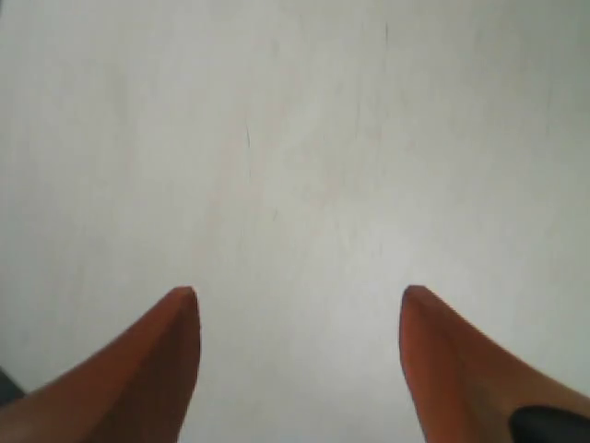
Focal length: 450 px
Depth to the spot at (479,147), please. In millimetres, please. Approximately 258 millimetres.
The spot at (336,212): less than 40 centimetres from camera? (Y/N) Y
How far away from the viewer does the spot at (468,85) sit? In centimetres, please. Roughly 25.8 centimetres from the viewpoint.
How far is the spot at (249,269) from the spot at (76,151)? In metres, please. approx 0.215 metres
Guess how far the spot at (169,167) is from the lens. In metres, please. The camera is 0.375 metres from the spot at (169,167).
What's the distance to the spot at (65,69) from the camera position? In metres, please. Roughly 0.429 metres from the viewpoint.
